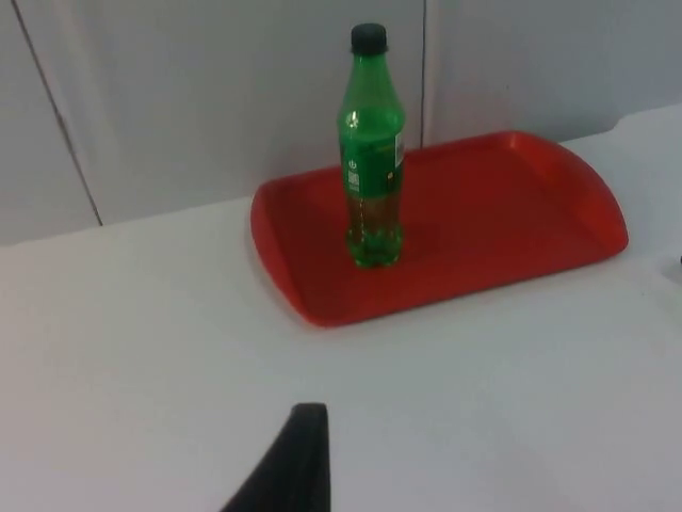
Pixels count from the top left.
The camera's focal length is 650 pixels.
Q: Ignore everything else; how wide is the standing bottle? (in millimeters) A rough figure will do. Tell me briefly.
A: The standing bottle: about 57 millimetres.
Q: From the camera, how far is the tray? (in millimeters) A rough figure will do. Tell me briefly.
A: Roughly 736 millimetres from the viewpoint.
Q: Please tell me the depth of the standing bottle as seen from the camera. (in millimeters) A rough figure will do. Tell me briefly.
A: 584 millimetres or so.
